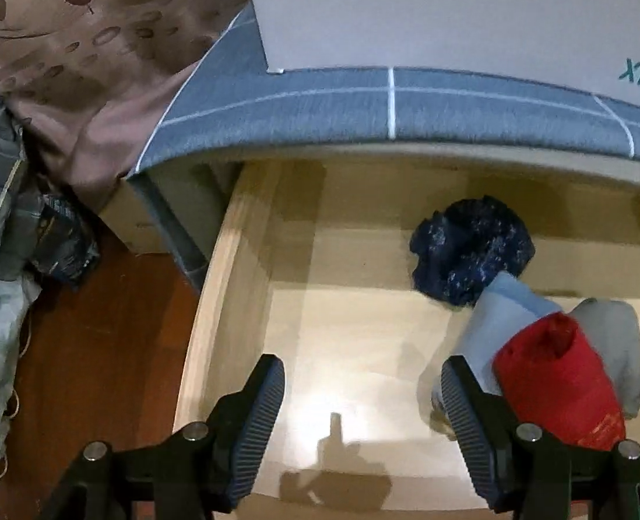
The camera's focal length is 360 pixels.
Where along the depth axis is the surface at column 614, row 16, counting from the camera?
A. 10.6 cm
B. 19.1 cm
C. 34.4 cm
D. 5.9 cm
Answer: A.
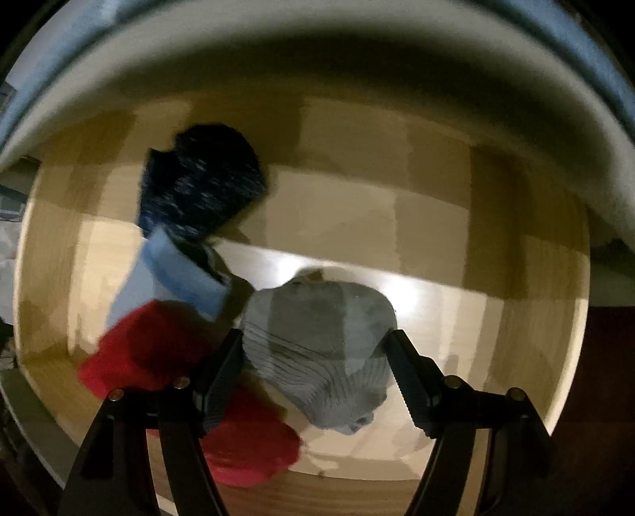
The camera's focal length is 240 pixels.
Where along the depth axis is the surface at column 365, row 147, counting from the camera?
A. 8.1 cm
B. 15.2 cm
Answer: B.
